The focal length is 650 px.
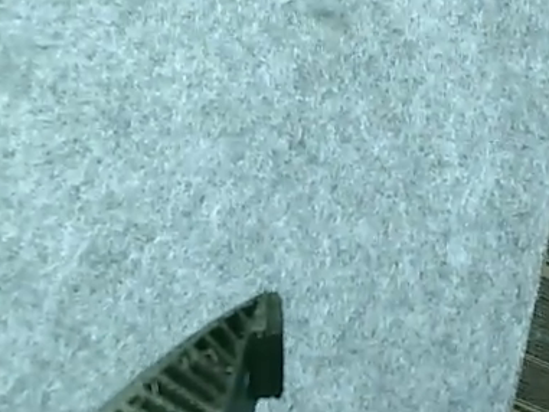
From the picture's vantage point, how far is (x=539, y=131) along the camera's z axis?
21.1cm

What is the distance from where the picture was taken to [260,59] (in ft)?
0.653

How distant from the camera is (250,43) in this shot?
0.200m

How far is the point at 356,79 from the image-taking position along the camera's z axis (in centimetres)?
20.3

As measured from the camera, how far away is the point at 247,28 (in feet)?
0.662

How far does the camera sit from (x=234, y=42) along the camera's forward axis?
0.654ft

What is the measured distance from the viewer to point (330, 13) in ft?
0.684

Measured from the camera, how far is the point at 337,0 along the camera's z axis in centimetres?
21.1

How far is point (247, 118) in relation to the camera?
0.193 meters
